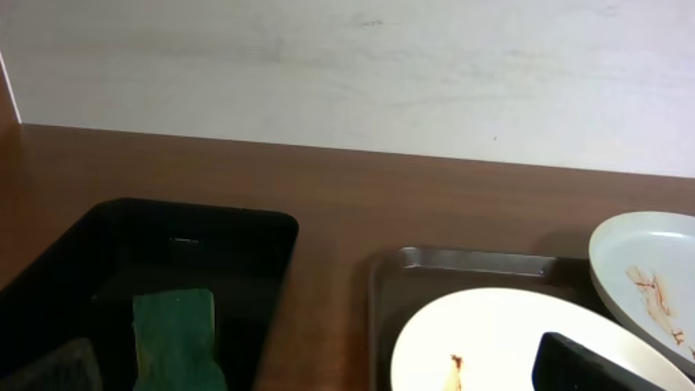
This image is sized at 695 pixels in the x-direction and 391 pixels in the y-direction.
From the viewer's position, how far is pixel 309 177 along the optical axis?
0.549 metres

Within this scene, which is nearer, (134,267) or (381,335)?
(381,335)

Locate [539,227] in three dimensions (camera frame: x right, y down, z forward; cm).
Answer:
(20.2, 3.4, 47.9)

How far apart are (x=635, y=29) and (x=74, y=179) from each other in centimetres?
67.7

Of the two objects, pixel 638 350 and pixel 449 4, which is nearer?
pixel 638 350

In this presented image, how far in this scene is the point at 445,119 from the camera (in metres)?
0.600

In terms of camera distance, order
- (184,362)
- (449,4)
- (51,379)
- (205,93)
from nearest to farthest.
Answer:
(51,379)
(184,362)
(449,4)
(205,93)

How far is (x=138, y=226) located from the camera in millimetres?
397

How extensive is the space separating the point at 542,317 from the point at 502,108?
327 millimetres

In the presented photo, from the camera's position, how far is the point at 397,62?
1.859 ft

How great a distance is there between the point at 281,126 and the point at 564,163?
1.277ft

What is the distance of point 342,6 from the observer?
540mm

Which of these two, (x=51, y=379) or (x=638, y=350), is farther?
(x=638, y=350)

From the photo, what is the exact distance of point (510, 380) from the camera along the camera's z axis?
30.0 centimetres

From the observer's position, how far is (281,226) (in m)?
0.389

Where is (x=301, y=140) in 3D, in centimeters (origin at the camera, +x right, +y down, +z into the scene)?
(-6.6, -7.8, 62.9)

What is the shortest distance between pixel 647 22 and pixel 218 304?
21.94 inches

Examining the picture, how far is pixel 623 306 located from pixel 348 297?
20.2 centimetres

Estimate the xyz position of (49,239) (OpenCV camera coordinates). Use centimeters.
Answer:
(-28.3, 4.2, 40.2)

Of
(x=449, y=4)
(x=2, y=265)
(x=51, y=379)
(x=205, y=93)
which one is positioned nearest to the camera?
(x=51, y=379)

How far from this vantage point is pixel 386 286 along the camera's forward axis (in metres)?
0.377

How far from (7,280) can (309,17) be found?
1.392 ft

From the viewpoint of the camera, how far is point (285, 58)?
0.574 metres
